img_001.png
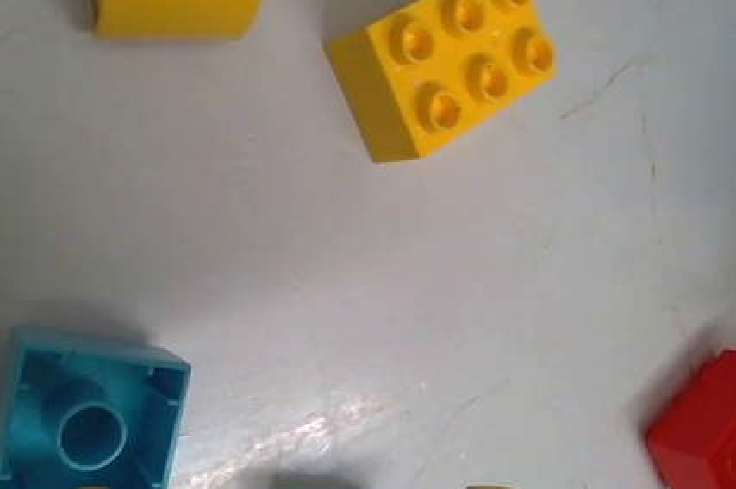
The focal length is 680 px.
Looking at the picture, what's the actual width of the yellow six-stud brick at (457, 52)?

1.2 inches.

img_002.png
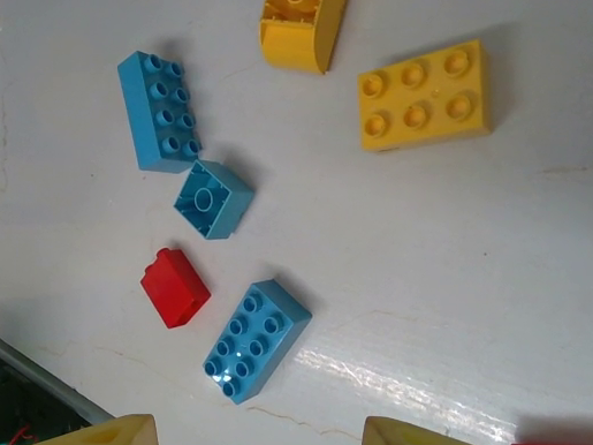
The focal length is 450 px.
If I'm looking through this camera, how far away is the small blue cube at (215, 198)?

9.6 inches.

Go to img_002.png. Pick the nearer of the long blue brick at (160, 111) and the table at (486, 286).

The table.

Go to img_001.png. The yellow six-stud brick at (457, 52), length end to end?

2.0 inches.

